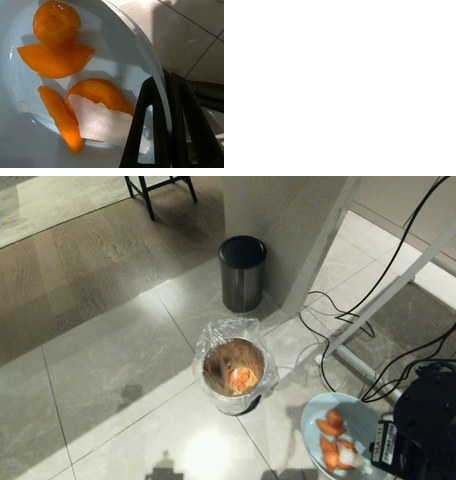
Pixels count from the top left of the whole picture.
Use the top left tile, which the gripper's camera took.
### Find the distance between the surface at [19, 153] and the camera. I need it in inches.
about 5.7 in

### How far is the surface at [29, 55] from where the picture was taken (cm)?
about 13.1 cm

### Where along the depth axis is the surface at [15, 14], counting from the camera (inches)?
about 4.9 in

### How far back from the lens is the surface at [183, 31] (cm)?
about 64.9 cm

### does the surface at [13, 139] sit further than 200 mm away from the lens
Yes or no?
no

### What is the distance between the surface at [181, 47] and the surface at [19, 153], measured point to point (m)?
about 0.593 m

